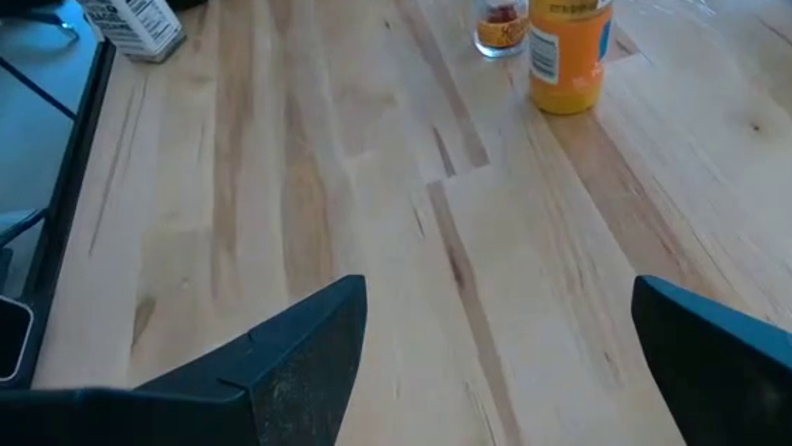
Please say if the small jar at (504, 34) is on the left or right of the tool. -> Looks like right.
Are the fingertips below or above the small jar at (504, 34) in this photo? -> The fingertips appear below the small jar at (504, 34) in the photo.
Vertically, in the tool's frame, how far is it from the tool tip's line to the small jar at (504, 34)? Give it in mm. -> 64 mm up in the wrist view.
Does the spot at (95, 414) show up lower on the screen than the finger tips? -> Yes.
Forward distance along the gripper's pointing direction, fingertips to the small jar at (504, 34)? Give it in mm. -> Approx. 254 mm.
